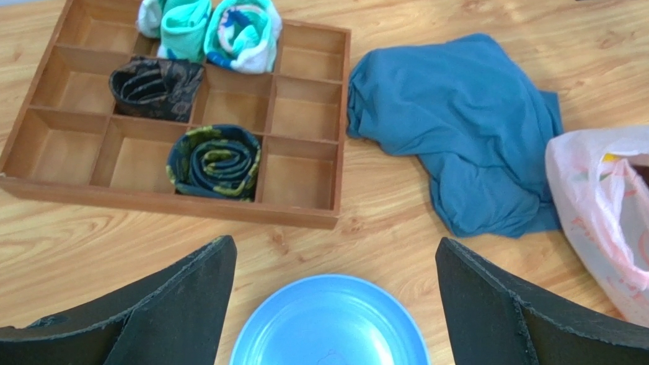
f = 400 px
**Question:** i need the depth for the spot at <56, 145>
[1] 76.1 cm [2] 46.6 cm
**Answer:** 2

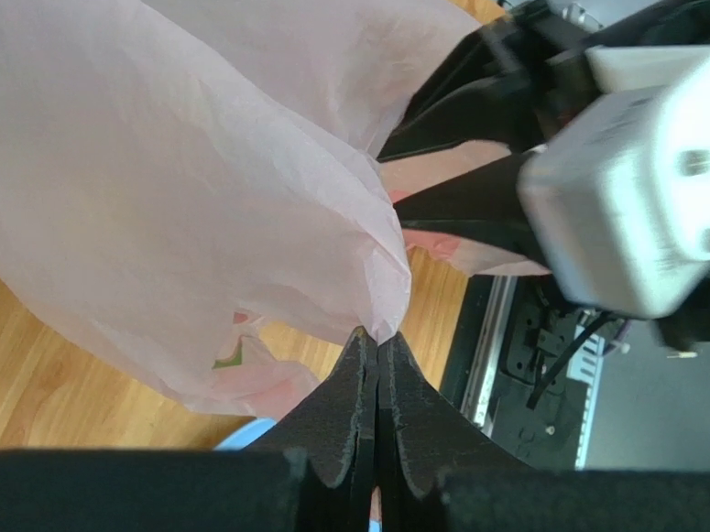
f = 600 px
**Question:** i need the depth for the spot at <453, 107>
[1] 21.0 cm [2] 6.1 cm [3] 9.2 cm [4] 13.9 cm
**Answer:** 1

